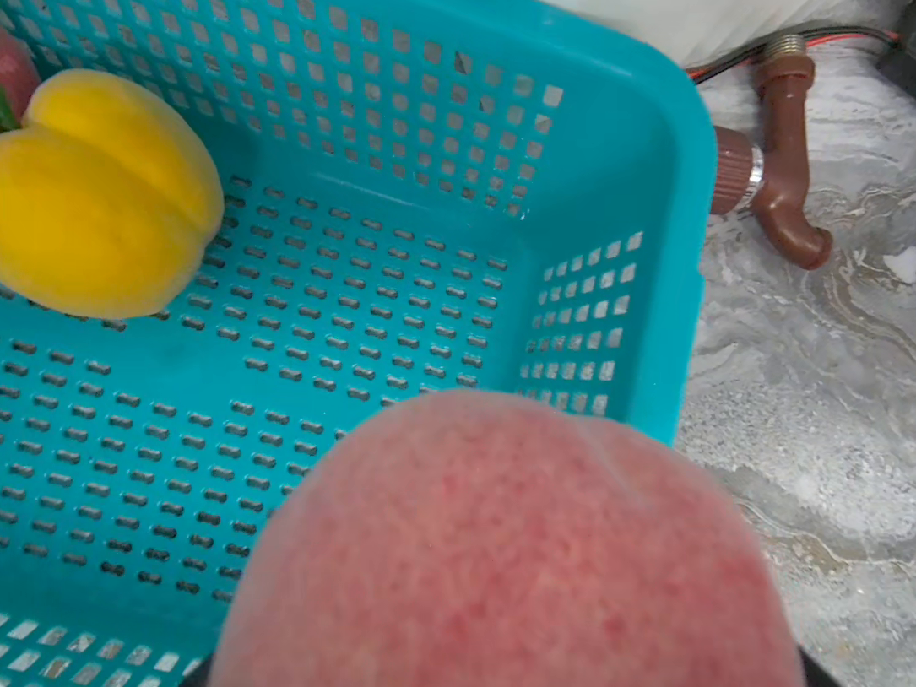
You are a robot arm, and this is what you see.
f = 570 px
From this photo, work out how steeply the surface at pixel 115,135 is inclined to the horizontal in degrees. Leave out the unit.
27
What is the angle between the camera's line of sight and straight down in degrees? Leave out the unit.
8
